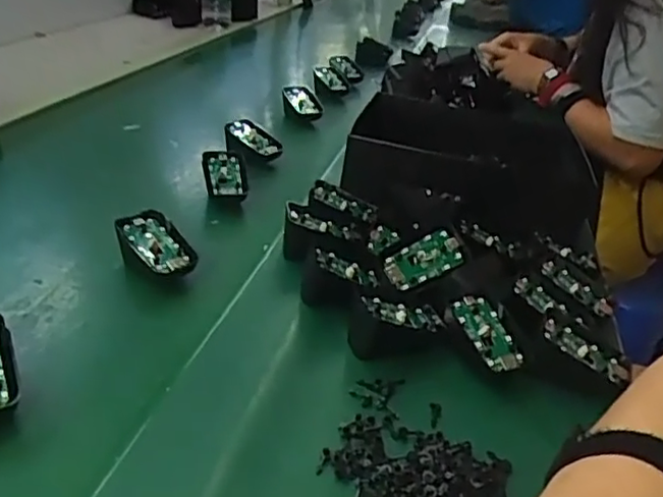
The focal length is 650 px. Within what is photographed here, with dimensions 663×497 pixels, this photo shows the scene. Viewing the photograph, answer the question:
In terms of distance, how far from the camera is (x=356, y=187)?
59.6 centimetres

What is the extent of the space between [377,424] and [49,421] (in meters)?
0.194

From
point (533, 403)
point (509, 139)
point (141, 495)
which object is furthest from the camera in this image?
point (509, 139)

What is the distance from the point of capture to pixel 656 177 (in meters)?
0.978

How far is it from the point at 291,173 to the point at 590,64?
556mm

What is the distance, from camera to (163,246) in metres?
0.516

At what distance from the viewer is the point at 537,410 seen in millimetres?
427

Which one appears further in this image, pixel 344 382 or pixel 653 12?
pixel 653 12

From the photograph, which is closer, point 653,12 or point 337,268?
point 337,268

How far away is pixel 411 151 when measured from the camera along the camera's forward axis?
0.593 metres

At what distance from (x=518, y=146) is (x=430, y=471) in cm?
48.6

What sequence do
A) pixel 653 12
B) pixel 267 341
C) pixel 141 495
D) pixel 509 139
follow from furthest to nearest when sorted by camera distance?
pixel 653 12 → pixel 509 139 → pixel 267 341 → pixel 141 495

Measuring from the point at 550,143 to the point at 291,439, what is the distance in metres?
0.512

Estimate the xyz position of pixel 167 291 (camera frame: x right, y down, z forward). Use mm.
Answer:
(-131, 35, 519)

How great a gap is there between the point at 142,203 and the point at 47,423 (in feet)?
1.879

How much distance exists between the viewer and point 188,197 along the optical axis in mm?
983

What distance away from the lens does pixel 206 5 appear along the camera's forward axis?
1.282m

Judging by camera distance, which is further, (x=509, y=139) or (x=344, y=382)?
(x=509, y=139)

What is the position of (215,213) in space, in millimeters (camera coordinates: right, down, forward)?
(-110, -33, 616)

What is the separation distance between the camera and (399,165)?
1.944 ft

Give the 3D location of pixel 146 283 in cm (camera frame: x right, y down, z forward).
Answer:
(-14.7, 2.8, 51.7)

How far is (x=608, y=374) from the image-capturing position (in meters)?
0.442

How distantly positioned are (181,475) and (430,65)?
79.5 centimetres
